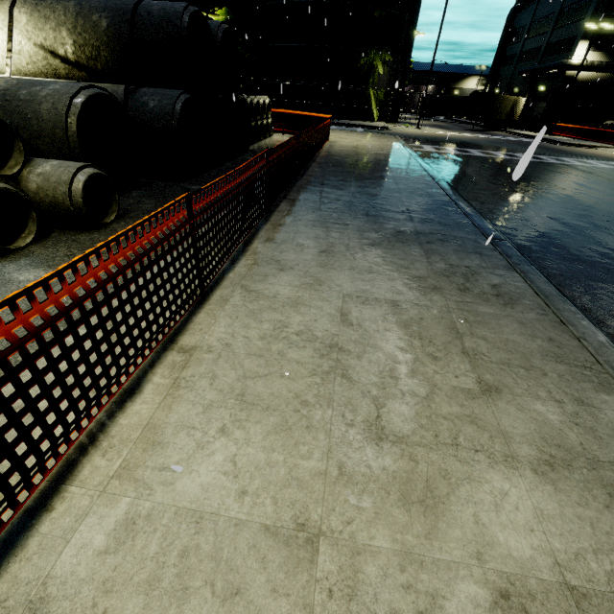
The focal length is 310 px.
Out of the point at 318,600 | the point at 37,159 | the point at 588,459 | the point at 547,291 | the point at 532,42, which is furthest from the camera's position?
the point at 532,42

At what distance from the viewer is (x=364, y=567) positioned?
1.54 meters

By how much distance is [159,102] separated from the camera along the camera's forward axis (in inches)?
289

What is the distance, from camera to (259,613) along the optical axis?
1382 mm

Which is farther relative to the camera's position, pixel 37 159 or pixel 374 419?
pixel 37 159

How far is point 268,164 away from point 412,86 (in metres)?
92.0

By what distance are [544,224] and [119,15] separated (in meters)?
11.3

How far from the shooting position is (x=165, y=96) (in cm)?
739

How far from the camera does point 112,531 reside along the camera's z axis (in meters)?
1.60

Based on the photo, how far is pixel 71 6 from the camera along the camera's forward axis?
736cm

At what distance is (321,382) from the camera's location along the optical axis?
2.52m

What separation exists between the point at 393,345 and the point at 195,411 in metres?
1.84

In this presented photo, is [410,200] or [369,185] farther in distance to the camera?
[369,185]

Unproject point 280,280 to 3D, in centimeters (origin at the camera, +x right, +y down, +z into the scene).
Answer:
(-33, -33, 385)

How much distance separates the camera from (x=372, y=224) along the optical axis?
5.79 m

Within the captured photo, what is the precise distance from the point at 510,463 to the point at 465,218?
226 inches

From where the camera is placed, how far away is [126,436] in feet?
6.64

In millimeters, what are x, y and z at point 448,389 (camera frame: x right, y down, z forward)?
(1174, 688, 2547)

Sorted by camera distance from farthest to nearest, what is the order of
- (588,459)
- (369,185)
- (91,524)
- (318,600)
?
(369,185)
(588,459)
(91,524)
(318,600)

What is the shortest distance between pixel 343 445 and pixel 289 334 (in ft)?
3.99

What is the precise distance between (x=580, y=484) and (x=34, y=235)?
6.65m

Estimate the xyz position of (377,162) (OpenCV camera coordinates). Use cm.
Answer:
(268, -549, 1166)

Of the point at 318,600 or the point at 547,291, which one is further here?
the point at 547,291
